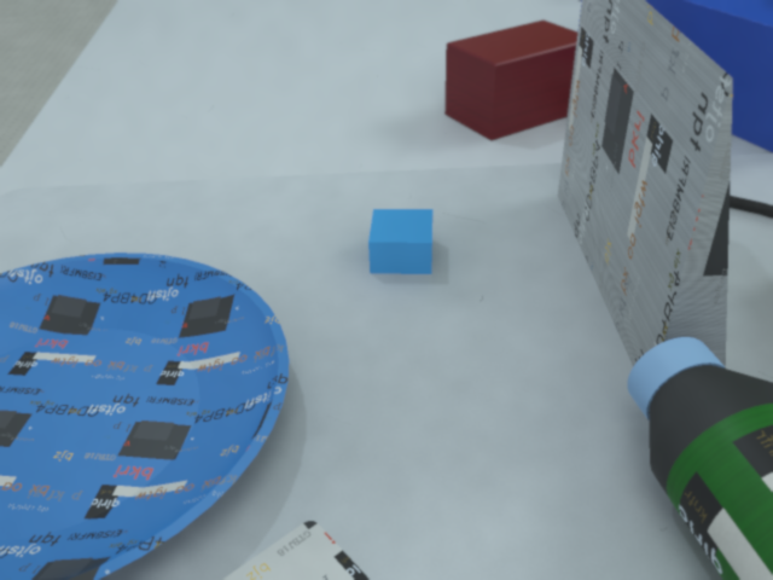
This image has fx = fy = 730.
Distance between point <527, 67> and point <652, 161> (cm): 20.2 centimeters
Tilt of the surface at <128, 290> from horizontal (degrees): 25 deg
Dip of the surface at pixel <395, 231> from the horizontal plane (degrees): 0 deg
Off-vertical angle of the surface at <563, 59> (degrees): 0 deg
